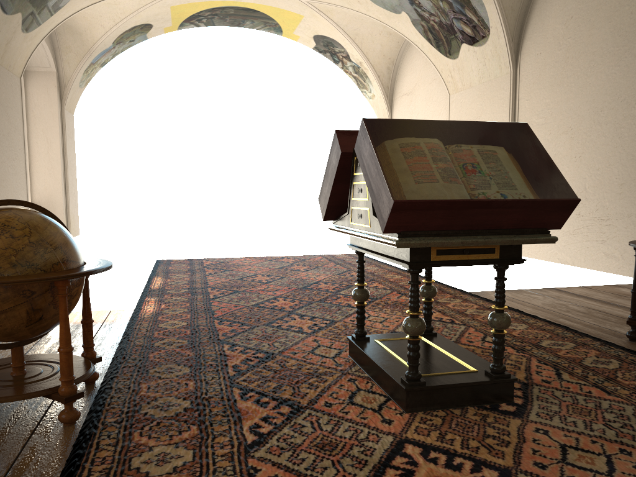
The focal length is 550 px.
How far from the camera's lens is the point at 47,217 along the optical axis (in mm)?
3740

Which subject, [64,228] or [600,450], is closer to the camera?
[600,450]

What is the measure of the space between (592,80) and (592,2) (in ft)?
4.67

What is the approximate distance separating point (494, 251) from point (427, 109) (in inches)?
567

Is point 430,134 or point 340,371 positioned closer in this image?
point 430,134

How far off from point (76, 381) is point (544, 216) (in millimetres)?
3255

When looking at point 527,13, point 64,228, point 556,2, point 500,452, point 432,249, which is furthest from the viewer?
point 527,13

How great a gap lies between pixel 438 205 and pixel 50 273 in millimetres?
2417

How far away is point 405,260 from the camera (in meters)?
3.58

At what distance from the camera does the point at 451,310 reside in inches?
267

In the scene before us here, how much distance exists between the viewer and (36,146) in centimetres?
1717

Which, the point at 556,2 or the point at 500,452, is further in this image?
the point at 556,2

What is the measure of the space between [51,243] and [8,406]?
1.25m

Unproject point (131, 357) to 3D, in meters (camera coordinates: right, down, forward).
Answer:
(-1.65, 0.96, 4.88)

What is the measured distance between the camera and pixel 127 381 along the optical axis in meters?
4.28

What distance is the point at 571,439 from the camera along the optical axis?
3236 millimetres

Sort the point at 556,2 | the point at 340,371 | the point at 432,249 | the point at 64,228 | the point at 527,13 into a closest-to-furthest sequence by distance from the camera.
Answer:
1. the point at 432,249
2. the point at 64,228
3. the point at 340,371
4. the point at 556,2
5. the point at 527,13

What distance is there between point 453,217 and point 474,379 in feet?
3.87

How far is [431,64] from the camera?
16.8 meters

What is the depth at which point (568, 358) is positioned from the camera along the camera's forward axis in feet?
15.8

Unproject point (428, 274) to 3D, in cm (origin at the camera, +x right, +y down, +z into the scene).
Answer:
(98, 22, 489)

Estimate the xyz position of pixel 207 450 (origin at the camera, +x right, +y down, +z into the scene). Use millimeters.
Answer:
(-628, 1140, 3121)

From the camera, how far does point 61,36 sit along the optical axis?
16529 mm
